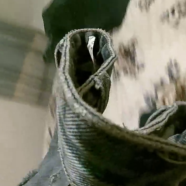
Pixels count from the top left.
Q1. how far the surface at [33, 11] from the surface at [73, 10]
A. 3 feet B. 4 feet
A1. A

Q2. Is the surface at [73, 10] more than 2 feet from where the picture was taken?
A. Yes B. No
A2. A

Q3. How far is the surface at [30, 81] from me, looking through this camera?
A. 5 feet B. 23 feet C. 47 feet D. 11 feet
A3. A

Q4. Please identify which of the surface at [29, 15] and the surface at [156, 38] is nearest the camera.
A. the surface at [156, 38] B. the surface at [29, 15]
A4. A

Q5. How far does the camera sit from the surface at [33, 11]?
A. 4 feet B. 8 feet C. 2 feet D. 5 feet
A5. D

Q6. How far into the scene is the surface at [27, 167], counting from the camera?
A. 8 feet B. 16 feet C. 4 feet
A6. C

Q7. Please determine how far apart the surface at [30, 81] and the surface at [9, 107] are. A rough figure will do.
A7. 1 foot

